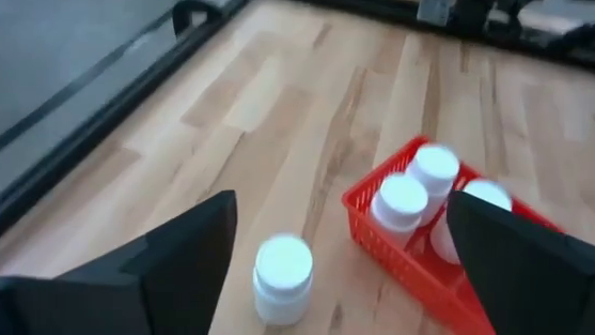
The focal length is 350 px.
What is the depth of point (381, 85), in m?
0.466
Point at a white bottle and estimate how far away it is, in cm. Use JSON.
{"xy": [401, 197], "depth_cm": 25.3}
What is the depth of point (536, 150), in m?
0.406
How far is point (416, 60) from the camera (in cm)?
51.4
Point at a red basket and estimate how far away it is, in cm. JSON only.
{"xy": [449, 306], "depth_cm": 23.5}
